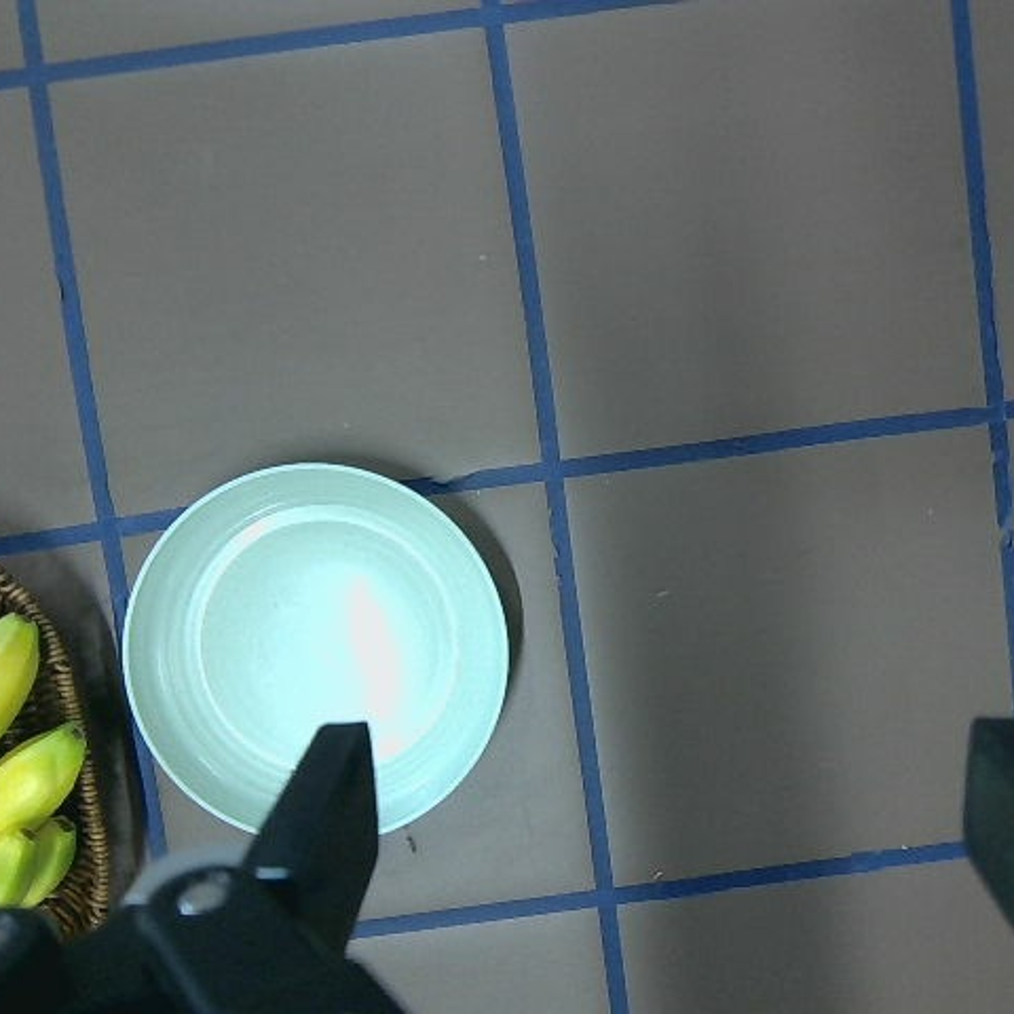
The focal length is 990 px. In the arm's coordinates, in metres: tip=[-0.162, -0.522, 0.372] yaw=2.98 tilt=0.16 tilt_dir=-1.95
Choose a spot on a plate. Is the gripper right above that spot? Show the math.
Plate: at (311, 596)
Where the gripper would land: (612, 543)
Gap right in the picture ~ -0.159 m
Gap up in the picture ~ -0.025 m
Picture right, in the arm's axes = (cos(yaw), sin(yaw)) = (cos(2.98), sin(2.98)) = (-0.987, 0.161)
Picture up, in the arm's axes = (-sin(yaw), cos(yaw)) = (-0.161, -0.987)
Move = gap right * picture right + gap up * picture up = -0.159 * (-0.987, 0.161) + (-0.025) * (-0.161, -0.987) = (0.161, -0.001) m
Target = tip + move = (-0.162, -0.522) + (0.161, -0.001) = (-0.001, -0.523) m
Distance to move = sqrt(0.161**2 + (-0.001)**2) = 0.161 m
Lined up (within 0.02 m)? 0.161 >= 0.02, so no
